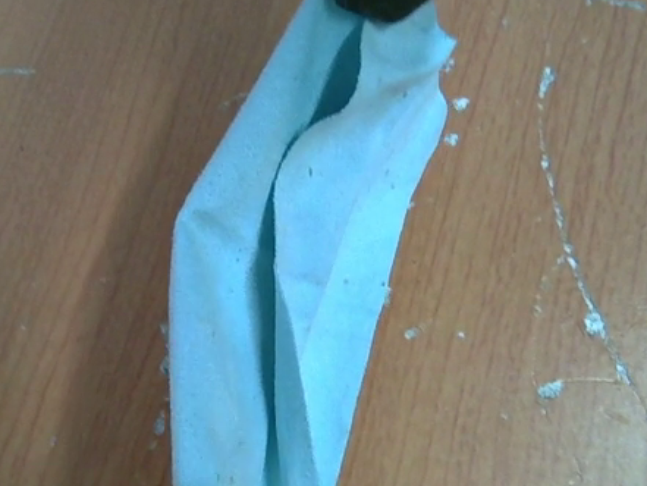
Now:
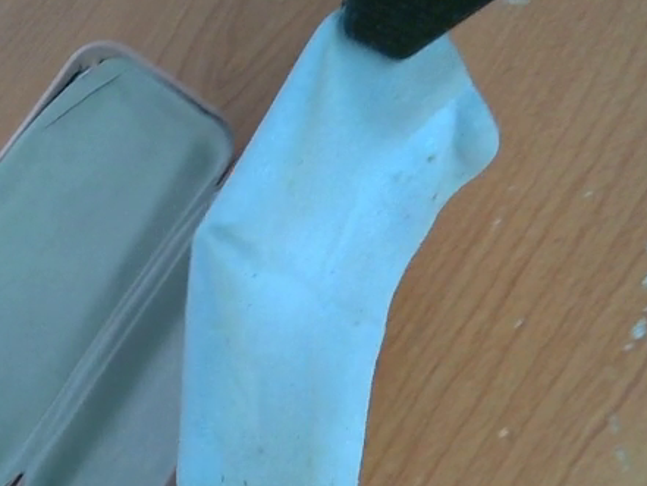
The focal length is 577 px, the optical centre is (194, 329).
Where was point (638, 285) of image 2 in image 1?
[155, 374]
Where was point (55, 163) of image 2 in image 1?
out of view
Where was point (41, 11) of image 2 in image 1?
out of view
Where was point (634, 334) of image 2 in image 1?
[156, 429]
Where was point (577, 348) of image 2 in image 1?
[108, 458]
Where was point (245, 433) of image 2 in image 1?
moved
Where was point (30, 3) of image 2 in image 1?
out of view
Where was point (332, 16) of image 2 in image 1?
moved
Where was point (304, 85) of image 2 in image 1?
moved
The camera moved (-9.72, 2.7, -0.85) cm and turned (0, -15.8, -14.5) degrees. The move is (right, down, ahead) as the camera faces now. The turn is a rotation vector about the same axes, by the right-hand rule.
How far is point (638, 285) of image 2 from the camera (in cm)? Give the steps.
In image 1: (155, 374)
Lens distortion: too large to triangulate
Estimated depth: about 16.1 cm
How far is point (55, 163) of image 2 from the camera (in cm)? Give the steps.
In image 1: out of view, so can't triangulate
Estimated depth: about 21.0 cm
